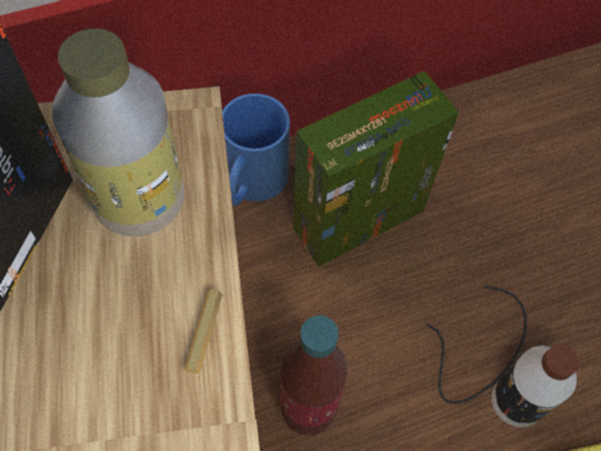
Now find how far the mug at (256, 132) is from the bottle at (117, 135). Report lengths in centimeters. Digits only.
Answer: 55.7
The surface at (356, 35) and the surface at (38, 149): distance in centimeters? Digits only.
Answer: 73.3
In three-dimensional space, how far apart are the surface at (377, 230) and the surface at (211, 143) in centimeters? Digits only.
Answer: 43.2
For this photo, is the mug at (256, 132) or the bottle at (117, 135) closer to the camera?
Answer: bottle
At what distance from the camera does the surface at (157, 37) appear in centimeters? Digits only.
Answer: 92.1
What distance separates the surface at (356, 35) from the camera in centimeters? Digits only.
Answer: 106.2
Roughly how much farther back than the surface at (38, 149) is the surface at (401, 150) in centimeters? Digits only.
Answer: 32.7
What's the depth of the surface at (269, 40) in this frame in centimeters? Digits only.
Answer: 100.4
